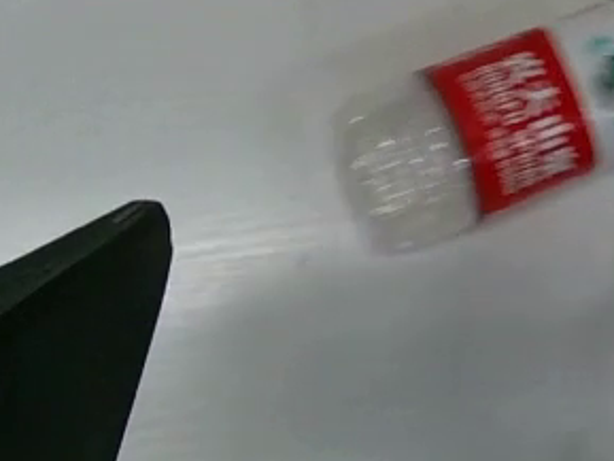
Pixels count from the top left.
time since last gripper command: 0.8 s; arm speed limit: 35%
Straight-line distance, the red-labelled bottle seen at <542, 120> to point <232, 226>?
Best guess: 12.8 centimeters.

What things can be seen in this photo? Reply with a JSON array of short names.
["plastic bottle", "black gripper finger", "white surface"]

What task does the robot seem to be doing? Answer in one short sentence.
It seems to be reaching to pick up a bottle.

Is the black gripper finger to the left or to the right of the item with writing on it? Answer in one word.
Left

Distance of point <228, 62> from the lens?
About 34.2 centimeters from the camera.

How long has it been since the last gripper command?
0.8 s

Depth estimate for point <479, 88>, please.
It's 28.8 centimeters away.

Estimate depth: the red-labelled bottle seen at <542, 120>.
Estimated at 28.8 centimeters.

